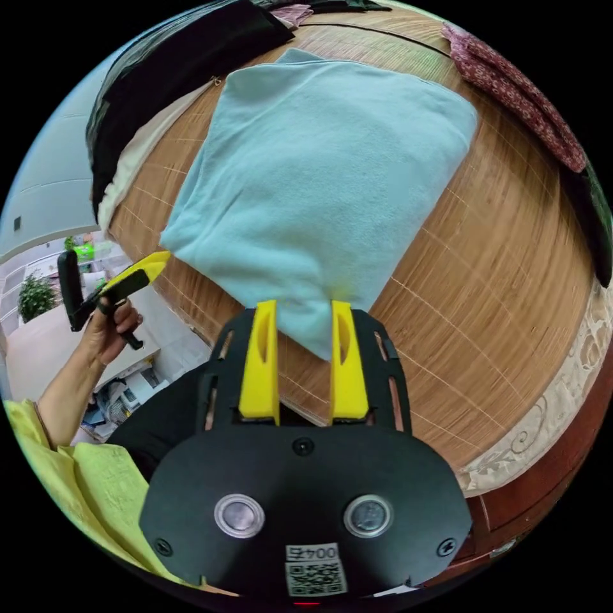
how far away is pixel column 317, row 242 from the camera in this shot
Give it in m. Roughly is fine. Answer: 0.17 meters
Which is nearer to us in this shot, pixel column 196, row 231 or pixel column 416, row 177? Answer: Pixel column 416, row 177
does the camera sit more than 0.087 meters from pixel column 382, row 264
Answer yes or no. Answer: Yes
the depth at pixel column 186, row 221? Give it in m. Roughly is fine. Answer: 0.21 meters
